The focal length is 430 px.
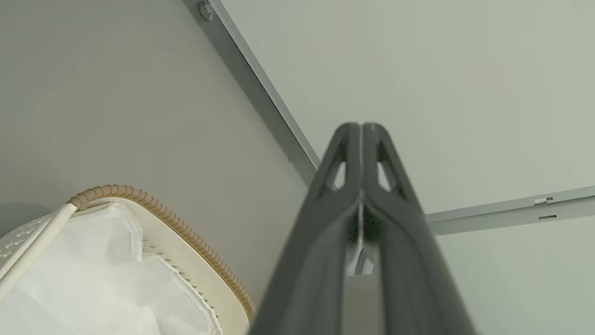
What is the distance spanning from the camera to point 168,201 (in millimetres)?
667

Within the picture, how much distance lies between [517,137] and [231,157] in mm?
531

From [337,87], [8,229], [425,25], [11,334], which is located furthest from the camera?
[337,87]

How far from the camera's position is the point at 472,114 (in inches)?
28.35

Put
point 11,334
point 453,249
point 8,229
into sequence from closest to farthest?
point 11,334 → point 8,229 → point 453,249

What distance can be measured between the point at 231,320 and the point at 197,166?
293mm

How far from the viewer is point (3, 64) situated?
1.700 feet

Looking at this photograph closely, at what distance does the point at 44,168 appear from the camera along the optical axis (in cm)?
53.0

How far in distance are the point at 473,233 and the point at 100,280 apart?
28.02 inches

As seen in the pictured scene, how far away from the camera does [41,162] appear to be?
0.531m

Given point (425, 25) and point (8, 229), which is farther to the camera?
point (425, 25)

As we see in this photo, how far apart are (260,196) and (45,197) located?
15.97 inches

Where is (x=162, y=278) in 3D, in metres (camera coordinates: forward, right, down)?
(0.496, -0.148, 0.123)

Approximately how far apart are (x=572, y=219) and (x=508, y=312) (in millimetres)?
337

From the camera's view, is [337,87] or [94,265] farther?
[337,87]

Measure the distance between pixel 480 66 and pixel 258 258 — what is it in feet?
1.714

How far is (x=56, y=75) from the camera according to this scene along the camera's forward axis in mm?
569

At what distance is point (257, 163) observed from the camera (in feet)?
2.890

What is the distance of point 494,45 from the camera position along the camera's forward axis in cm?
63.6

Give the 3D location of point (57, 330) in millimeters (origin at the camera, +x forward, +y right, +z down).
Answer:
(439, -231, 157)

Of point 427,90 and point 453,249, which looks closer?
point 427,90

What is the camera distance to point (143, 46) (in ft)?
2.310

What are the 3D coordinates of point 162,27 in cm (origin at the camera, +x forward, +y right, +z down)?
(74.7, -23.1, -24.2)
